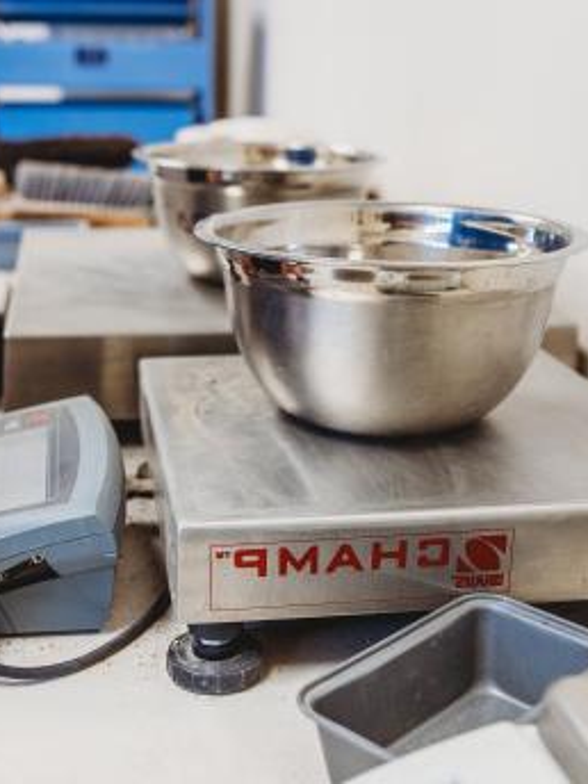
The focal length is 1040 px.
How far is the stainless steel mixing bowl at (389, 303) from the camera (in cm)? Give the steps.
Edge pixels: (195, 235), (582, 235)
Physical span ≈ 26.1 cm
Apparent span = 582 - 195 = 387 px
Distance from the camera = focal length · physical span / apparent span = 1040 · 26.1 / 387 = 70.1 cm
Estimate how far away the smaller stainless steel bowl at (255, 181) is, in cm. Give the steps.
Edge pixels: (154, 206), (371, 190)
Physical span ≈ 23.1 cm
Apparent span = √((371 - 154)² + (206 - 190)²) = 218 px
Distance from the camera = focal length · physical span / apparent span = 1040 · 23.1 / 218 = 110.2 cm
